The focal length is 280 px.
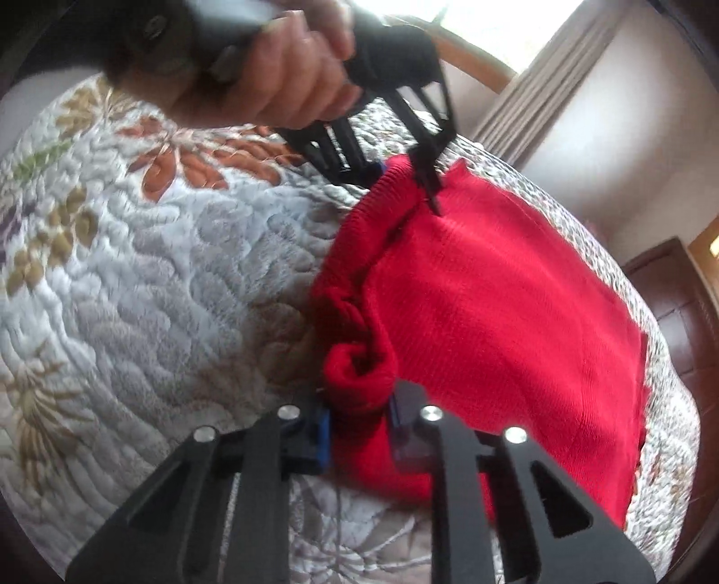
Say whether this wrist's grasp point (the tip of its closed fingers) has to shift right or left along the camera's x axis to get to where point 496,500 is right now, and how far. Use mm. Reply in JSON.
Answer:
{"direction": "right", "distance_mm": 38}

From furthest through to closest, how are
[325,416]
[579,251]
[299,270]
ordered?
[579,251]
[299,270]
[325,416]

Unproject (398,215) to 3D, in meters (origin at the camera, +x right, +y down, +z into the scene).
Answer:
(0.025, -0.056, 0.180)

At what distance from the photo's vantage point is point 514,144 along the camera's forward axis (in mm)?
1360

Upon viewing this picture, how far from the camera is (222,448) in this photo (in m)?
0.067

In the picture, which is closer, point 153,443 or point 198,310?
point 153,443

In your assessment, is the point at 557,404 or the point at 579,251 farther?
the point at 579,251

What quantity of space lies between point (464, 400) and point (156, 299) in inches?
6.93

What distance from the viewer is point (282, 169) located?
197mm

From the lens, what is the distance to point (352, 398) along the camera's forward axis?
88 millimetres

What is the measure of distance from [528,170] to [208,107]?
195.2cm

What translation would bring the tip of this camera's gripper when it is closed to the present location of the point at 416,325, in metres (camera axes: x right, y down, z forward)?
(0.029, -0.021, 0.021)

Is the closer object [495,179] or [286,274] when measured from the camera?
[286,274]

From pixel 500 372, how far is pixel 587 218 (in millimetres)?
2094

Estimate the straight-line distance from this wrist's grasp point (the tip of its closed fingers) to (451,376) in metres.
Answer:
0.049

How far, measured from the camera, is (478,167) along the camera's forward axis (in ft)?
0.861

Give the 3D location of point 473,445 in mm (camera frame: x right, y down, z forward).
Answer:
(32, 43, 67)

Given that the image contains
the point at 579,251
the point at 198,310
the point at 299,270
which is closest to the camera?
the point at 198,310

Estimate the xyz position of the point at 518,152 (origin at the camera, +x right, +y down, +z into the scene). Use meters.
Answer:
(1.009, -0.937, 1.387)

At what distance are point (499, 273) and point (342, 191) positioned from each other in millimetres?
137

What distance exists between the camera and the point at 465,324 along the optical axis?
154 mm

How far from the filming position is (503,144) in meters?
1.394

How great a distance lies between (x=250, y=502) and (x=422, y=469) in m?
0.050

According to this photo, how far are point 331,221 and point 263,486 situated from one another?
0.168 meters

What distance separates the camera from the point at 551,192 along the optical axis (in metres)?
1.464

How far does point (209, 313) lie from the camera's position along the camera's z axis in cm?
12.8

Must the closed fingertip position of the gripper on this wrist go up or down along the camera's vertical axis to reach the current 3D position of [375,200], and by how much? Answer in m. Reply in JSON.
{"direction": "up", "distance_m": 0.098}
